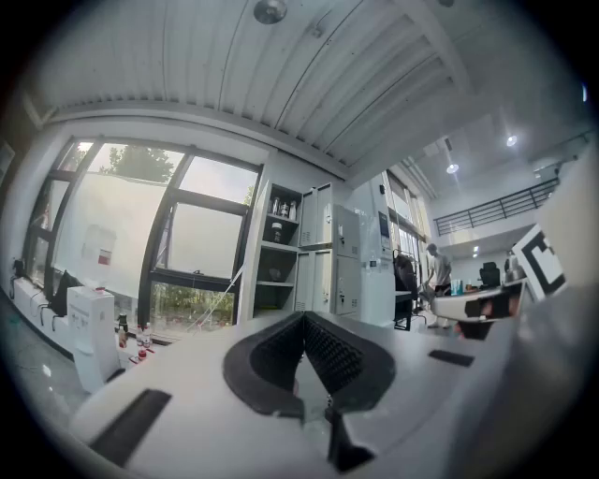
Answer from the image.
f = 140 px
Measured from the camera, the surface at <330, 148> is 1.748 m away.
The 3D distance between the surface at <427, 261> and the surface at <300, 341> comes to 5.387 m.
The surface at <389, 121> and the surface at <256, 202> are 1.810 m apart.
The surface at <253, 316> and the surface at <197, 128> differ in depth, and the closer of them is the surface at <253, 316>.
